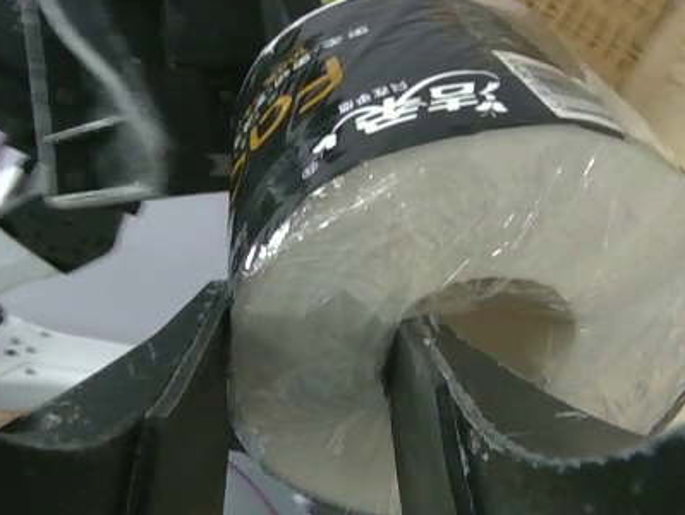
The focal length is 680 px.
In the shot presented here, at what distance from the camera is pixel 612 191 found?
11.5 centimetres

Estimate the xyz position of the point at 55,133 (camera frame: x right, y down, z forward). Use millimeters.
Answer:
(-96, -42, 220)

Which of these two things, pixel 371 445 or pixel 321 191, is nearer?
pixel 321 191

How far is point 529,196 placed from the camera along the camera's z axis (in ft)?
0.372

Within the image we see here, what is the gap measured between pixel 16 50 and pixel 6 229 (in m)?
0.120

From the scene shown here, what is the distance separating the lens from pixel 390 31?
14.4 cm

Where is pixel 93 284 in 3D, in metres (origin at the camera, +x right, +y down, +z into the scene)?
(-0.305, 0.032, 0.820)

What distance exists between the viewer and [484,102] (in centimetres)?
11.4

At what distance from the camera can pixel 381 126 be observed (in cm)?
11.4

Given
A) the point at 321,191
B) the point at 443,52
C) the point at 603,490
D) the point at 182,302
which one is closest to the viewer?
the point at 603,490

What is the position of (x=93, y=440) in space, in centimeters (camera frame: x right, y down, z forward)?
(-2.3, 1.7, 6.2)

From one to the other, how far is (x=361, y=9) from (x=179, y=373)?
10.5 cm

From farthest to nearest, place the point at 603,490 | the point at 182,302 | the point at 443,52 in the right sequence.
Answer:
1. the point at 182,302
2. the point at 443,52
3. the point at 603,490

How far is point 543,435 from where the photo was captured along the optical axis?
7.0 cm

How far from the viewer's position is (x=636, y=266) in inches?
4.88

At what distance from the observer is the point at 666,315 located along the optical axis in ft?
0.430

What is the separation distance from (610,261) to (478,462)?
67 millimetres

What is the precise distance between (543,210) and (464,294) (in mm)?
21

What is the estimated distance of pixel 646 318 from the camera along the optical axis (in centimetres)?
13.1

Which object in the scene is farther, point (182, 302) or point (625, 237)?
point (182, 302)

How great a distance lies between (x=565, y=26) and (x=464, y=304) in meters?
0.421

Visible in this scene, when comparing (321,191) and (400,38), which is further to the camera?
(400,38)

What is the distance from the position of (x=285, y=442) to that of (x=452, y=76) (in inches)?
3.06
